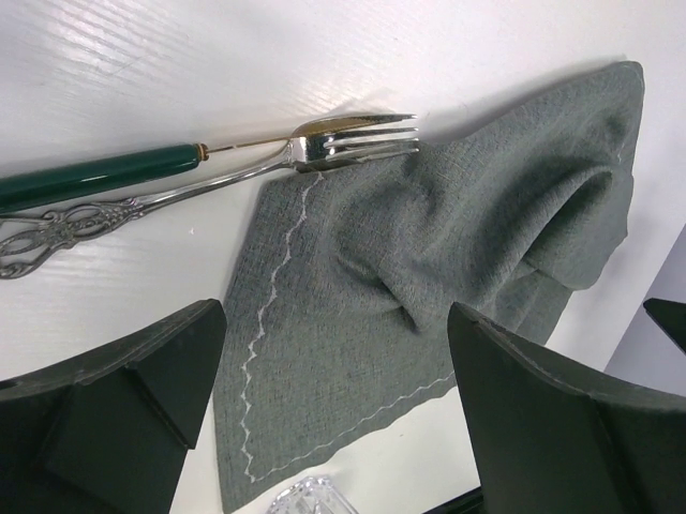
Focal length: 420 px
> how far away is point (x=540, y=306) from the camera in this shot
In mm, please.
438 mm, roughly.
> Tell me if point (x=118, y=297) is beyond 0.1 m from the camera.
yes
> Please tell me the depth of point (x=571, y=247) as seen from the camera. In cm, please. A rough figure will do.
It's about 35 cm away.
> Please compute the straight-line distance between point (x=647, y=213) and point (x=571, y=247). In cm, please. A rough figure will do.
It's about 29 cm.
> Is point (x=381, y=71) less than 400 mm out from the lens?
yes
